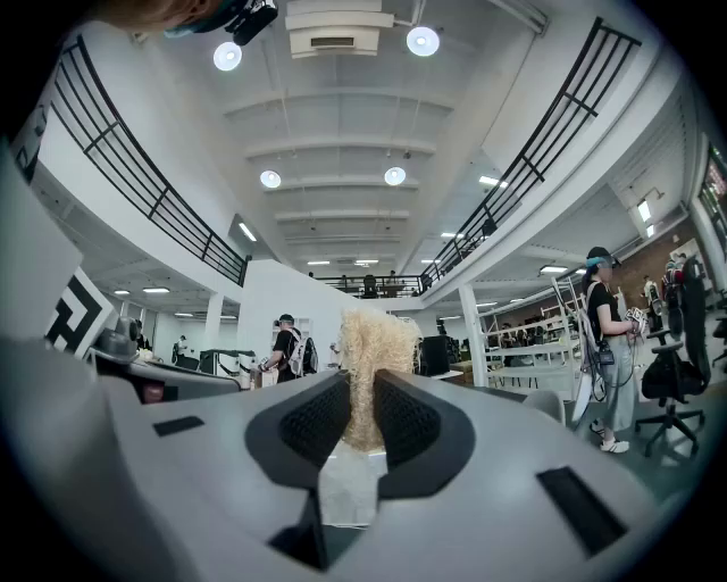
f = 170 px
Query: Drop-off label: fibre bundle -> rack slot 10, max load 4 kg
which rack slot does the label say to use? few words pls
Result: Slot 10
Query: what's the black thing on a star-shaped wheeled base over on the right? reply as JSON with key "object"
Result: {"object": "office chair"}
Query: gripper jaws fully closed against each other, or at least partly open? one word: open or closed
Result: Open
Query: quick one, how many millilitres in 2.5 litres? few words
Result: 2500 ml
Query: I want to know how far the spot at 332,251 is from the camera. (in meters)
Result: 6.99m
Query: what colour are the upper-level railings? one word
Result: Black
Query: Relative to the camera, is the spot at 368,352 nearer than the spot at 444,351?
Result: yes
